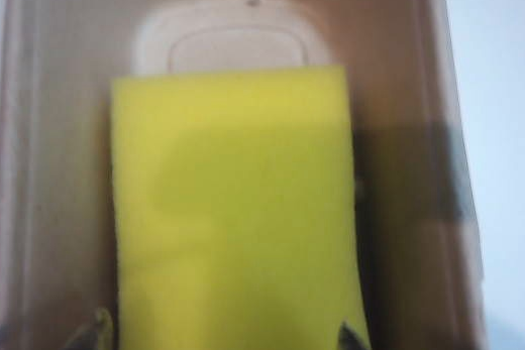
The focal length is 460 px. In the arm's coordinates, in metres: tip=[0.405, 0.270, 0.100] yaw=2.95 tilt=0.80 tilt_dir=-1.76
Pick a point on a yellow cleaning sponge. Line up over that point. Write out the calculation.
Yellow cleaning sponge: at (234, 215)
Going straight down, the gripper lands at: (230, 321)
Offset right in the picture ~ 0.000 m
Offset up in the picture ~ 0.026 m
Picture right, in the arm's axes = (cos(yaw), sin(yaw)) = (cos(2.95), sin(2.95)) = (-0.982, 0.190)
Picture up, in the arm's axes = (-sin(yaw), cos(yaw)) = (-0.190, -0.982)
Move = offset right * picture right + offset up * picture up = 0.000 * (-0.982, 0.190) + 0.026 * (-0.190, -0.982) = (-0.005, -0.026) m
New position = tip + move = (0.405, 0.270) + (-0.005, -0.026) = (0.400, 0.244) m
Distance to move = sqrt((-0.005)**2 + (-0.026)**2) = 0.026 m
Lined up before moving (within 0.02 m)? 0.026 >= 0.02, so no
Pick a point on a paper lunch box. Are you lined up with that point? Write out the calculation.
Paper lunch box: at (26, 163)
Going straight down, the gripper lands at: (230, 321)
Offset right in the picture ~ -0.051 m
Offset up in the picture ~ 0.037 m
Picture right, in the arm's axes = (cos(yaw), sin(yaw)) = (cos(2.95), sin(2.95)) = (-0.982, 0.190)
Picture up, in the arm's axes = (-sin(yaw), cos(yaw)) = (-0.190, -0.982)
Move = offset right * picture right + offset up * picture up = -0.051 * (-0.982, 0.190) + 0.037 * (-0.190, -0.982) = (0.043, -0.046) m
New position = tip + move = (0.405, 0.270) + (0.043, -0.046) = (0.448, 0.224) m
Distance to move = sqrt(0.043**2 + (-0.046)**2) = 0.063 m
Lined up (within 0.02 m)? 0.063 >= 0.02, so no
